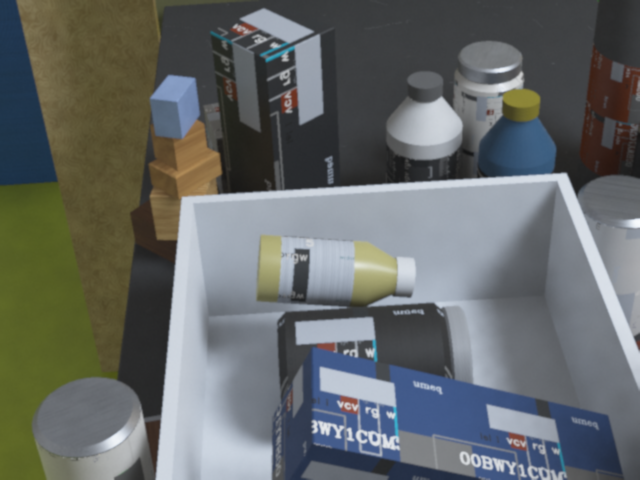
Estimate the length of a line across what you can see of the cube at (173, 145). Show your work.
Real size ≈ 4.4 cm
Endpoints: (154, 148), (205, 142)
Size in the image = √((205 − 154)² + (148 − 142)²) = 51 px
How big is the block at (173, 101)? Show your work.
Real size ≈ 5.4 cm
Endpoints: (170, 75), (179, 138)
Size in the image = √((179 − 170)² + (138 − 75)²) = 64 px
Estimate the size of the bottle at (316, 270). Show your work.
Real size ≈ 11.6 cm
Endpoints: (257, 267), (414, 277)
Size in the image = √((414 − 257)² + (277 − 267)²) = 157 px
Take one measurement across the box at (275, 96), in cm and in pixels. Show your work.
Real size ≈ 10.1 cm
Endpoints: (218, 100), (336, 93)
Size in the image = √((336 − 218)² + (100 − 93)²) = 118 px
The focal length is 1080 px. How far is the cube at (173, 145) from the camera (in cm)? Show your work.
Distance from the camera = focal length × real size ÷ size in the image = 1080 × 4.4 ÷ 51 = 93.2 cm
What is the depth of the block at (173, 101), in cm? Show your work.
Distance from the camera = focal length × real size ÷ size in the image = 1080 × 5.4 ÷ 64 = 91.1 cm
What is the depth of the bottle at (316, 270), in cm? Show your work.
Distance from the camera = focal length × real size ÷ size in the image = 1080 × 11.6 ÷ 157 = 79.8 cm
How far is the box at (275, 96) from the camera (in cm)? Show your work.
Distance from the camera = focal length × real size ÷ size in the image = 1080 × 10.1 ÷ 118 = 92.4 cm
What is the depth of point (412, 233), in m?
0.862
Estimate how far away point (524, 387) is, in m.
0.826
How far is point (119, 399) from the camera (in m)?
0.668
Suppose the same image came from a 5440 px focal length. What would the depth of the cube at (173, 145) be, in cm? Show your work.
Distance from the camera = focal length × real size ÷ size in the image = 5440 × 4.4 ÷ 51 = 469.3 cm
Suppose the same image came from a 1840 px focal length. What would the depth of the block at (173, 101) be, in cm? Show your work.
Distance from the camera = focal length × real size ÷ size in the image = 1840 × 5.4 ÷ 64 = 155.2 cm
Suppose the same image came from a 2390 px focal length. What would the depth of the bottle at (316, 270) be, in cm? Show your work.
Distance from the camera = focal length × real size ÷ size in the image = 2390 × 11.6 ÷ 157 = 176.6 cm
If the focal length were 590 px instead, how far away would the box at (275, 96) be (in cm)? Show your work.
Distance from the camera = focal length × real size ÷ size in the image = 590 × 10.1 ÷ 118 = 50.5 cm
